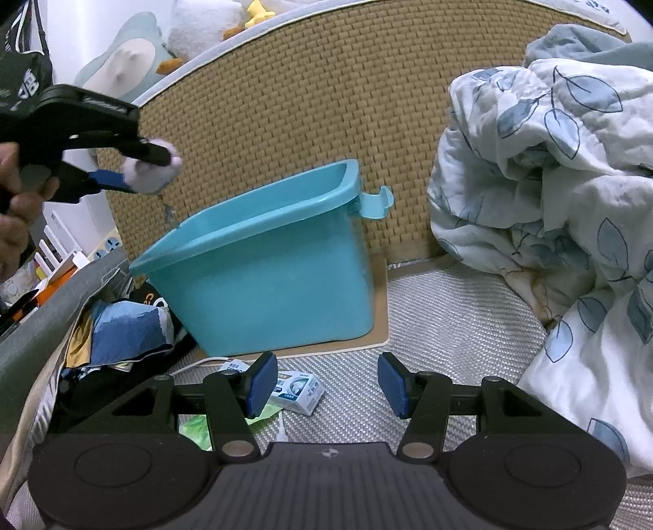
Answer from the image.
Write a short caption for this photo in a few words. Gripper holding a fluffy ball near a teal bin
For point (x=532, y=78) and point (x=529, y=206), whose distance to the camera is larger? Point (x=529, y=206).
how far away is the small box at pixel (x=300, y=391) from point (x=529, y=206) Around 24.5 cm.
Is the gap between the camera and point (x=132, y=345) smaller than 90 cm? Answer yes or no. Yes.
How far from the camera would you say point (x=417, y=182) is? Around 40.0 cm.
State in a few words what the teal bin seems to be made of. Smooth plastic
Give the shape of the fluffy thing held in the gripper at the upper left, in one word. Round
